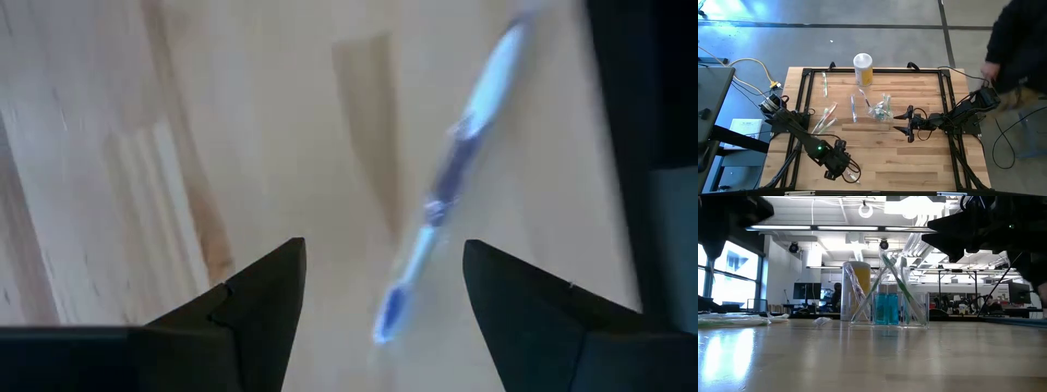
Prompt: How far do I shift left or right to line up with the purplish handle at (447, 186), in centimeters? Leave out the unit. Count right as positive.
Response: 4.5

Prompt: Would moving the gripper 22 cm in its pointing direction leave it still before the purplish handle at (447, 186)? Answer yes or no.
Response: no

